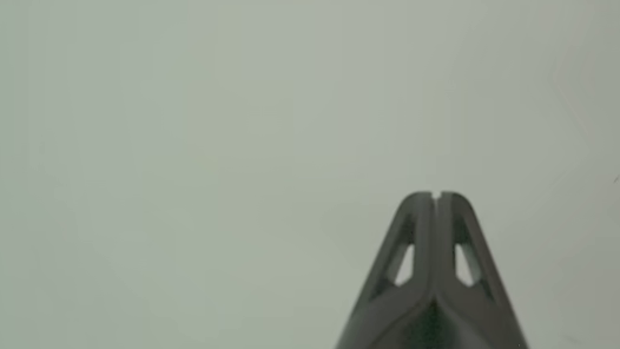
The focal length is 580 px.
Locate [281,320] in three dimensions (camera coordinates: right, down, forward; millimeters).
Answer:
(-39, 207, 849)

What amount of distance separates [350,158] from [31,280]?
467mm

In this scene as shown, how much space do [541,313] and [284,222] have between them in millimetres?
390

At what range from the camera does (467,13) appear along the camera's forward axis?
60.1 cm

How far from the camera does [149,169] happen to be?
752mm

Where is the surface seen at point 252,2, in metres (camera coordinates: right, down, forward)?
(-0.058, -0.181, 0.633)

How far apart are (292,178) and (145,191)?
0.18 meters

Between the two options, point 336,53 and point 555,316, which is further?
point 555,316

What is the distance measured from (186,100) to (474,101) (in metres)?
0.33

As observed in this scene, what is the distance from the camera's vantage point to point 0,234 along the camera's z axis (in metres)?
0.82

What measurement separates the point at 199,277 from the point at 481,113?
43.7 cm

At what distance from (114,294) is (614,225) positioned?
0.68m

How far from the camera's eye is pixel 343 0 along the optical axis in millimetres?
616

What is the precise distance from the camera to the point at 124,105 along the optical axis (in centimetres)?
71.4

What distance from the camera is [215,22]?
0.65 metres

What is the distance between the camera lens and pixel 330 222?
758 millimetres

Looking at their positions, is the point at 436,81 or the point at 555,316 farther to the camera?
the point at 555,316

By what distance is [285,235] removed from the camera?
0.78m

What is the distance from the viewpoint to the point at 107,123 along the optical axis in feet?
2.39

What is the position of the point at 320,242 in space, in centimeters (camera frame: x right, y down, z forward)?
(1.4, 8.9, 77.5)
